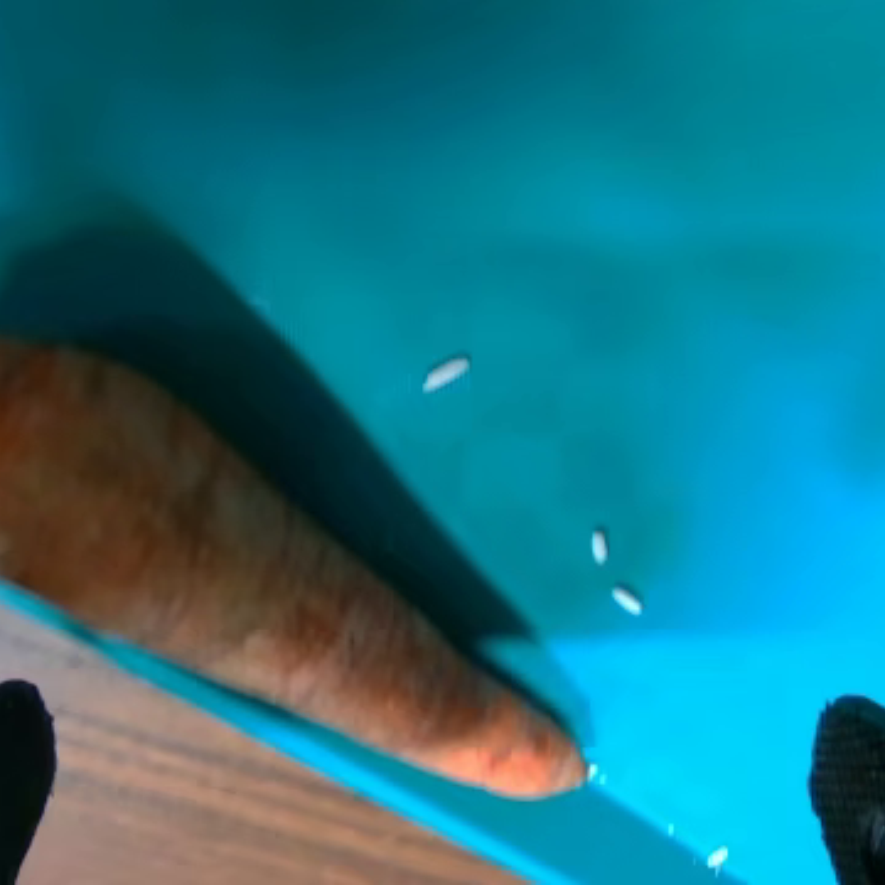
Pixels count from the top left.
Input: Relative to the teal tray at (802, 237), is the gripper on the right or the left in this photo?
(A) left
(B) right
Output: (A) left
Input: Would a person carrying the teal tray at (802, 237) over to the carrot have to move it toward the right or the left side of the photo?
(A) right
(B) left
Output: (B) left
Input: Gripper should close in on the carrot. Down or up in the image?
(A) down
(B) up
Output: (B) up
Input: When the teal tray at (802, 237) is moved to the carrot, is the motion up or down in the image?
(A) down
(B) up
Output: (A) down
